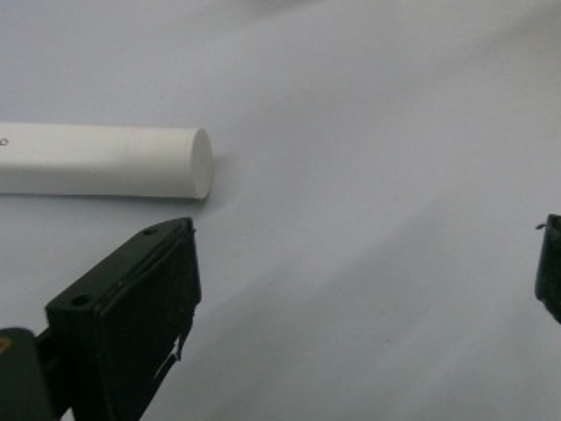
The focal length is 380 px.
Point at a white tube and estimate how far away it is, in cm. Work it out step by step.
Position in the image: (20, 158)
Edge pixels: (83, 193), (85, 126)
Apparent span = sqrt((85 - 83)^2 + (193 - 126)^2) = 67 px
Actual span: about 2.3 cm
Depth = focal length * actual span / apparent span = 380 * 2.3 / 67 = 13.0 cm
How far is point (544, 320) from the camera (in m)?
0.129
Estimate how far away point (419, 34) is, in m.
0.194
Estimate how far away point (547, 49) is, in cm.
19.5
